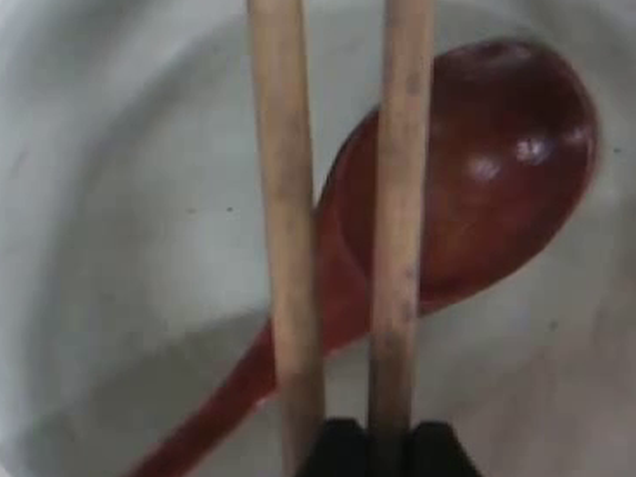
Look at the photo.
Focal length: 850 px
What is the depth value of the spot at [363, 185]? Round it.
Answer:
0.15 meters
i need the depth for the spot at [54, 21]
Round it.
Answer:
0.12 meters
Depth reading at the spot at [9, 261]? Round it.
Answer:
0.14 meters
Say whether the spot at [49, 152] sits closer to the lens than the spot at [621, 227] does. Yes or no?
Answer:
yes
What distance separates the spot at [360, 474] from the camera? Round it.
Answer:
0.10 meters
